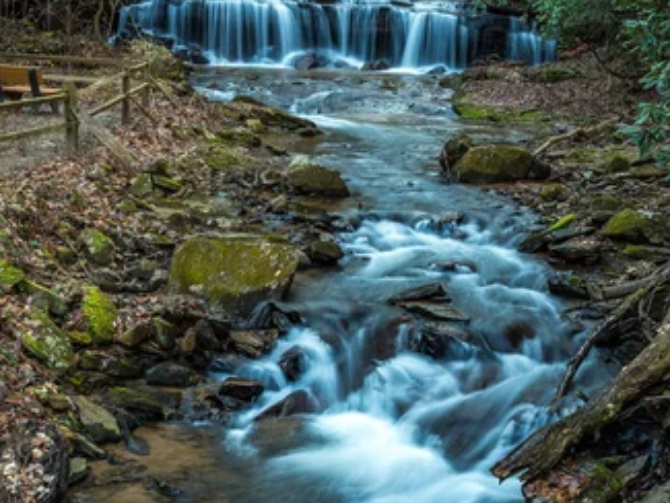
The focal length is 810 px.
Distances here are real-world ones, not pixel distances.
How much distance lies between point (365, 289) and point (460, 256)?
1771 mm

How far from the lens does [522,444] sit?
6.59m

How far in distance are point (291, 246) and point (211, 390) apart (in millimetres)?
2954

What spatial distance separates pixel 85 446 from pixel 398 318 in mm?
3754

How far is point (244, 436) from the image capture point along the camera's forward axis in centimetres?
697

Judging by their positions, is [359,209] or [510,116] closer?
[359,209]

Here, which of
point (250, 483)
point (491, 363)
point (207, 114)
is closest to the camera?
point (250, 483)

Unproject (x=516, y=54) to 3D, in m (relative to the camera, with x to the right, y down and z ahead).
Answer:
(5.24, -5.72, 23.65)

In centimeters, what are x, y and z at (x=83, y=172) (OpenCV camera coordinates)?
(-335, -106, 1055)

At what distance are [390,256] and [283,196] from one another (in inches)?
90.7

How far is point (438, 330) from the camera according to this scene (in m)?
8.47

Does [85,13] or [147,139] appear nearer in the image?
[147,139]

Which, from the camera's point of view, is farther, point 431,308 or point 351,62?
point 351,62

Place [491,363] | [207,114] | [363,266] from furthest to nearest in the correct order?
[207,114] > [363,266] > [491,363]

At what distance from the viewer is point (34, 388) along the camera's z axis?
6.34 m

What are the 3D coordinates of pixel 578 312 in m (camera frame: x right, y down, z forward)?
(2.61, 0.65, 8.89)

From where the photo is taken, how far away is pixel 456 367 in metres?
8.13

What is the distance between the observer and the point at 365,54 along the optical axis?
957 inches

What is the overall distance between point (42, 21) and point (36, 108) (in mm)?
8192

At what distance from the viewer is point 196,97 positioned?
1655 cm

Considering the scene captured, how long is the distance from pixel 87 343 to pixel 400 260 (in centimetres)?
452

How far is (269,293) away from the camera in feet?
28.8

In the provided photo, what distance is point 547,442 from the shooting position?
20.7ft
